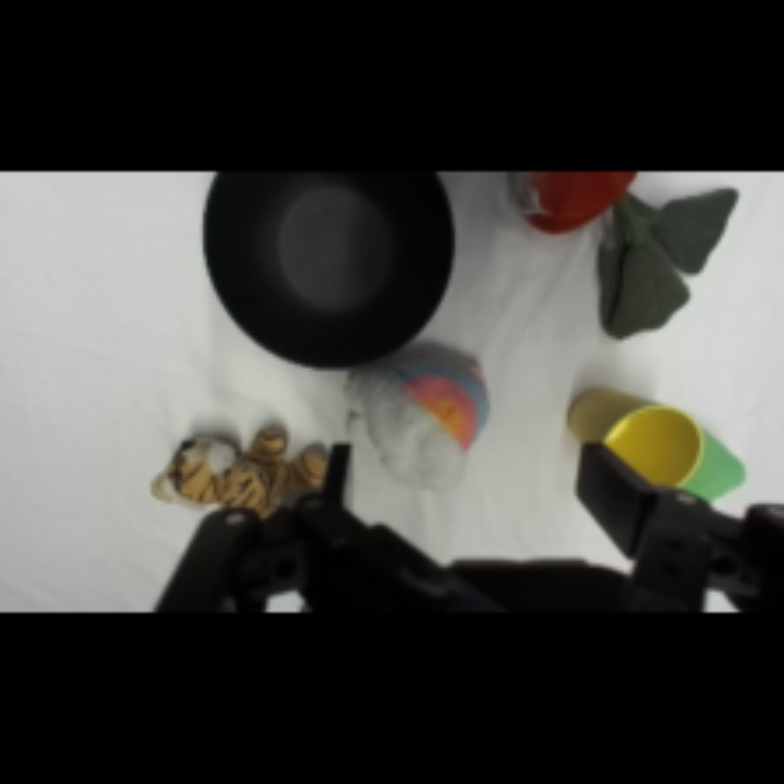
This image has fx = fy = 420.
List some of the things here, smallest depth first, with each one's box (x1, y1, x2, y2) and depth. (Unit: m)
red object: [528, 172, 637, 234], 0.284 m
dark green fabric leaf: [654, 189, 738, 276], 0.334 m
dark green fabric leaf: [606, 242, 690, 340], 0.336 m
dark green fabric leaf: [598, 220, 626, 332], 0.341 m
black bowl: [206, 172, 455, 368], 0.356 m
yellow cup: [570, 388, 746, 500], 0.362 m
tiger plush toy: [154, 427, 329, 518], 0.363 m
green cup: [682, 430, 746, 500], 0.379 m

